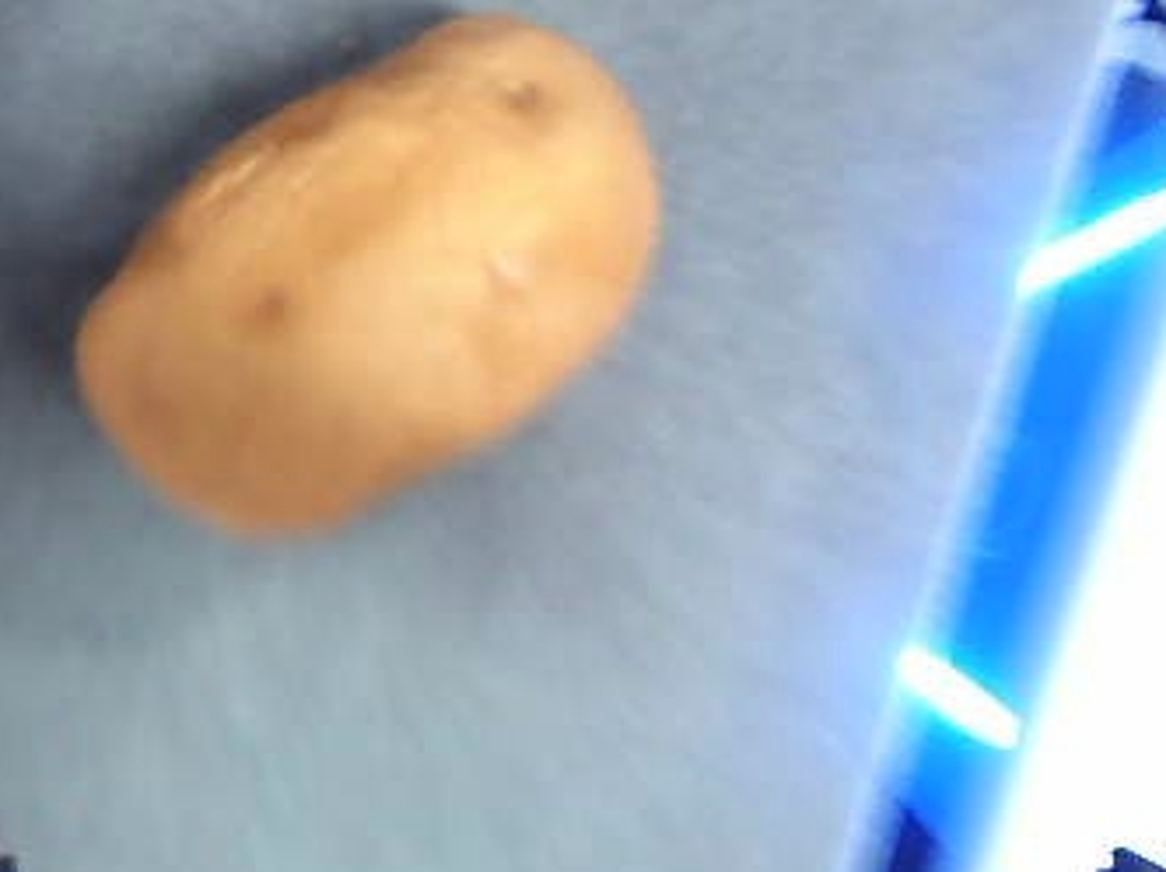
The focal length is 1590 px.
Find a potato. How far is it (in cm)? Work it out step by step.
Pixel: (400, 260)
Endpoints: (103, 426), (643, 137)
Size in the image = sqrt((643 - 103)^2 + (426 - 137)^2) = 612 px
Physical size: about 9.4 cm
Depth = focal length * physical size / size in the image = 1590 * 9.4 / 612 = 24.4 cm
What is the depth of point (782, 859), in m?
0.29
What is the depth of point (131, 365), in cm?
23.5
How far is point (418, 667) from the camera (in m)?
0.29
